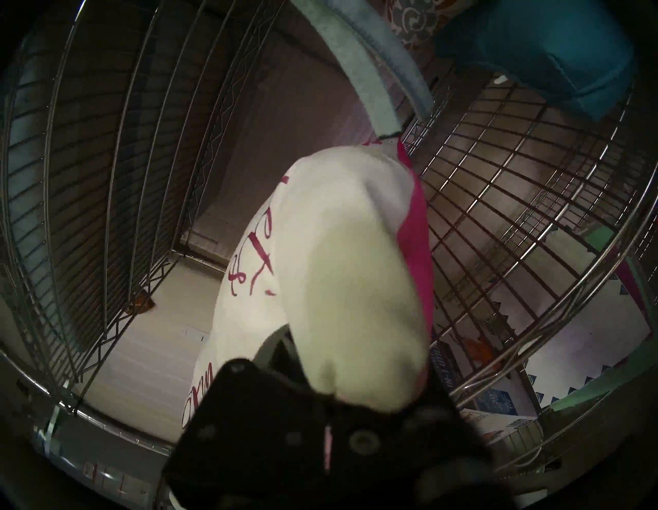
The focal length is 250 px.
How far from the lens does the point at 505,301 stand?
491mm

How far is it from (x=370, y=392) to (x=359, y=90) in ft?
0.309

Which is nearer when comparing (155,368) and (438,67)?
(438,67)

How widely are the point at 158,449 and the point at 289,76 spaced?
75.1 centimetres

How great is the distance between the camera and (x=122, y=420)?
4.891ft

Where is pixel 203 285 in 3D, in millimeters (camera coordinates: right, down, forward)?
(-393, 119, 779)

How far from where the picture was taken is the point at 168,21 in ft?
0.612

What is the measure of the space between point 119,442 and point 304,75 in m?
2.294

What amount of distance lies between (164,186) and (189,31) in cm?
24.0

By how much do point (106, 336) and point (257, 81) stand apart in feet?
2.026

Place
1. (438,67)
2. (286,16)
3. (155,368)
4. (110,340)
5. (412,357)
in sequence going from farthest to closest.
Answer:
(155,368)
(438,67)
(286,16)
(110,340)
(412,357)

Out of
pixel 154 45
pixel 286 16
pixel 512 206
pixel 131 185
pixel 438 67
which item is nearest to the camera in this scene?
pixel 154 45

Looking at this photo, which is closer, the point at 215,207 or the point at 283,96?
the point at 283,96

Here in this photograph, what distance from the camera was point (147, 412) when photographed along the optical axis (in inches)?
52.56

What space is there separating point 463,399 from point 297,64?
26.52 inches

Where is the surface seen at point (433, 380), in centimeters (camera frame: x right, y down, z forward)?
(3.2, 4.0, 7.0)

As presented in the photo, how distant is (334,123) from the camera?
0.606 m

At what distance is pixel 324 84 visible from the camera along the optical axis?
55.8 cm

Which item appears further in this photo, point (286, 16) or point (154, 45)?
point (286, 16)

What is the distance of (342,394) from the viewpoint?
0.230 feet

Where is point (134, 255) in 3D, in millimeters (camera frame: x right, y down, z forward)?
(-314, 11, 377)

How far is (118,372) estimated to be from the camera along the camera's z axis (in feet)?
3.700

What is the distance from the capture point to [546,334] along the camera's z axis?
0.498 feet
